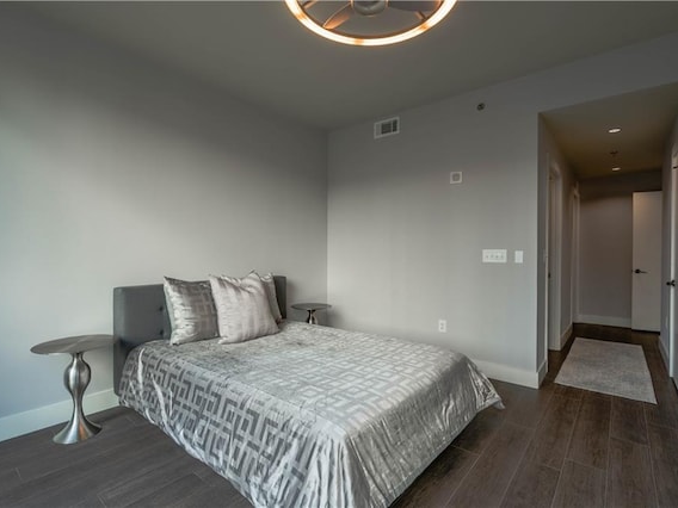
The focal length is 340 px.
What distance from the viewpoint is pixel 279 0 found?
84.5 inches

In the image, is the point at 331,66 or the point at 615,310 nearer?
the point at 331,66

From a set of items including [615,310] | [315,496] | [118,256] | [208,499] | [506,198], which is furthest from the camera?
[615,310]

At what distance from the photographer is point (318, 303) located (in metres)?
4.27

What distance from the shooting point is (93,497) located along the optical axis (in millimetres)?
1646

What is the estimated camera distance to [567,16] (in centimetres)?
229

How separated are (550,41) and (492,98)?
0.73 m

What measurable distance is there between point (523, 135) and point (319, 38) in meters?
2.00

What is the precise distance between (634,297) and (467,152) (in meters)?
4.14

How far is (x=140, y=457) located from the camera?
1986mm

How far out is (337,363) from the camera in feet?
6.72

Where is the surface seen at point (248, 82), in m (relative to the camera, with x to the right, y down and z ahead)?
(-0.86, -1.62, 3.20)

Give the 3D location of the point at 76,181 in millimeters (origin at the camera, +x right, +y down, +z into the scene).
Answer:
(-1914, -526, 2449)

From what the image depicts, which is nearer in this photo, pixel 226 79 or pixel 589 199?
pixel 226 79

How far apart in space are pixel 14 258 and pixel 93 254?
432 millimetres

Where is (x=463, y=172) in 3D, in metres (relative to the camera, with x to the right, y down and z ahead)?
(1.27, -0.83, 3.46)

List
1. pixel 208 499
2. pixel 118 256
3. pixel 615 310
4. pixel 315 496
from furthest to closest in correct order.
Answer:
1. pixel 615 310
2. pixel 118 256
3. pixel 208 499
4. pixel 315 496

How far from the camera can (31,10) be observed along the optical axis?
2.24 m

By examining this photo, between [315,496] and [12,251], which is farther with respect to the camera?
[12,251]

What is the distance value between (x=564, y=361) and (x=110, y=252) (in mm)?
4591

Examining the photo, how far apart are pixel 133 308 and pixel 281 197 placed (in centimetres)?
199

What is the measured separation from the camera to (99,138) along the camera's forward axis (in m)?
2.56

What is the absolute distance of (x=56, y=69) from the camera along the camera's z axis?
7.79ft
